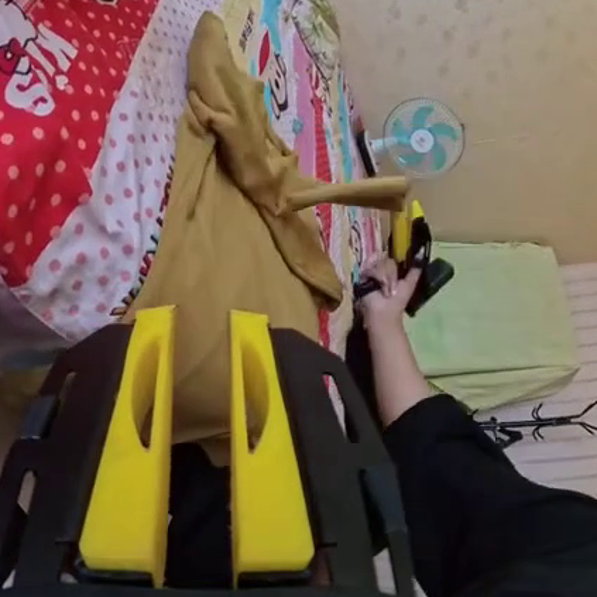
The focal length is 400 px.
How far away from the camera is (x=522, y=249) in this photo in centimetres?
267.0

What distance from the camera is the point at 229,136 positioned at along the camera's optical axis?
1.430 feet

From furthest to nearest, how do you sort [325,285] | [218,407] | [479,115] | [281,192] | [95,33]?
[479,115], [325,285], [281,192], [218,407], [95,33]

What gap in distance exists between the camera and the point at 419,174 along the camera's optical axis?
183.1cm

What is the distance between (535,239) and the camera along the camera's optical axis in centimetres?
269.1

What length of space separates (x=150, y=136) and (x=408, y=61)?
1.795m

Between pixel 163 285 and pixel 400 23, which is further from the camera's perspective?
pixel 400 23

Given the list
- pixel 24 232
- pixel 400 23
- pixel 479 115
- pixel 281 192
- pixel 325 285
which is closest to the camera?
pixel 24 232

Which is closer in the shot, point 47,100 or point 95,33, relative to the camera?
point 47,100

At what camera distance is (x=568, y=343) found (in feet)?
7.680

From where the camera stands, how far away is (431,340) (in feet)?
8.084

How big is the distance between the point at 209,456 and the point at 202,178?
45.2 cm

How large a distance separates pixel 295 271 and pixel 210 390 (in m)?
0.300

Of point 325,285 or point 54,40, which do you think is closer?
point 54,40

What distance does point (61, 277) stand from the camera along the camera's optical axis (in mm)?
239

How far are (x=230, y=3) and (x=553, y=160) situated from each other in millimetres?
2213

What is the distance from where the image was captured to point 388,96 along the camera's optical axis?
1.871 m

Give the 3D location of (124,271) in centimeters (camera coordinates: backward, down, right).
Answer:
(-28.5, -2.2, -13.1)

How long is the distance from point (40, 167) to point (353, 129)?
1749mm

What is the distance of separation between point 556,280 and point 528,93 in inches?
52.09

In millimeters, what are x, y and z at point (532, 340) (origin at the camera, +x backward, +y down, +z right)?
(-2385, 246, 1521)

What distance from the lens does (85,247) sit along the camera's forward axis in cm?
25.1

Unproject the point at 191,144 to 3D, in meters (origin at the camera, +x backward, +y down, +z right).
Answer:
(-0.388, -0.161, -0.106)
